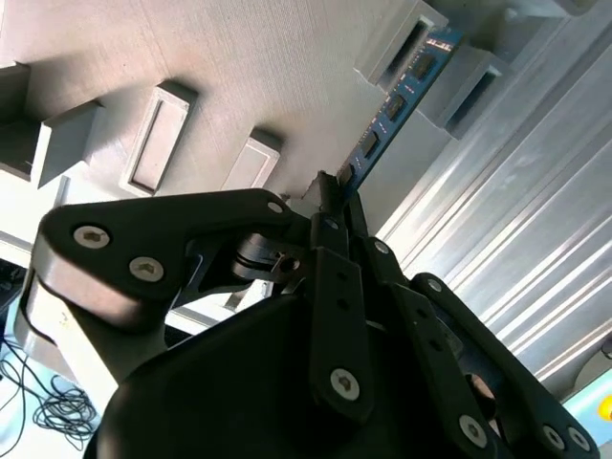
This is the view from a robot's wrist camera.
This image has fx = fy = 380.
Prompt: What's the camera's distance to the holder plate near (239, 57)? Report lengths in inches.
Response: about 6.8 in

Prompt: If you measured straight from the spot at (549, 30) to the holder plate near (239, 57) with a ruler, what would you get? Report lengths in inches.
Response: about 5.5 in

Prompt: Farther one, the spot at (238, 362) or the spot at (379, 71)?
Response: the spot at (379, 71)

